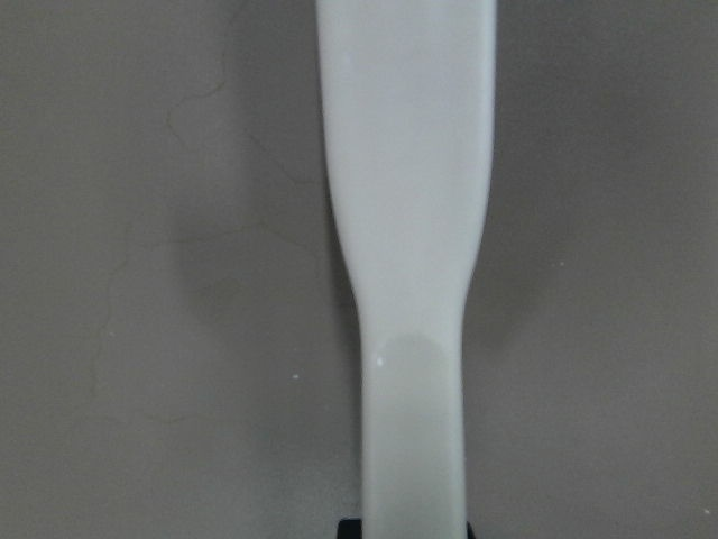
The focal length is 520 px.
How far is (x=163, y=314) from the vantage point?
192 millimetres

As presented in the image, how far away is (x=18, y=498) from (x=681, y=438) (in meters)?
0.27

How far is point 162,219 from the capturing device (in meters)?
0.18

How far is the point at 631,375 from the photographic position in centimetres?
19.2

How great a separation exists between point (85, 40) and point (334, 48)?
92 mm

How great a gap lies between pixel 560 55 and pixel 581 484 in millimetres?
158

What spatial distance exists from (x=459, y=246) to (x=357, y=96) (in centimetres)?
4.9

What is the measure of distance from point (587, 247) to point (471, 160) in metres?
0.07

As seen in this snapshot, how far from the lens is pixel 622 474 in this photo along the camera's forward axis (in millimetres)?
200

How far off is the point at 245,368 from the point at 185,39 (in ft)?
0.38

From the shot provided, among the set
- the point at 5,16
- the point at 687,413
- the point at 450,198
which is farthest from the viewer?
the point at 687,413

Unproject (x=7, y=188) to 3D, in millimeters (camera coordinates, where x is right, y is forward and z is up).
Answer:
(-126, 184, 28)

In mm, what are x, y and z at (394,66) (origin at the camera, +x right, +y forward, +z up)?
(9, 138, 53)

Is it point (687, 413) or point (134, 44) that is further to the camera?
point (687, 413)

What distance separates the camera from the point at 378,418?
0.14m

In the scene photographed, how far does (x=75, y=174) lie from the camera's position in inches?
7.19

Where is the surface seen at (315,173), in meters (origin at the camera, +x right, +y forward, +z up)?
(-0.015, 0.179, 0.033)

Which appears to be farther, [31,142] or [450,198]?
[31,142]

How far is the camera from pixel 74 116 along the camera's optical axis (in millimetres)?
178

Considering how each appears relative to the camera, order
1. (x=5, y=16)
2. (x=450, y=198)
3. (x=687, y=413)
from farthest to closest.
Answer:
(x=687, y=413), (x=5, y=16), (x=450, y=198)

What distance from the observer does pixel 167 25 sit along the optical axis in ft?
0.56

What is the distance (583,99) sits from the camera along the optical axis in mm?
172
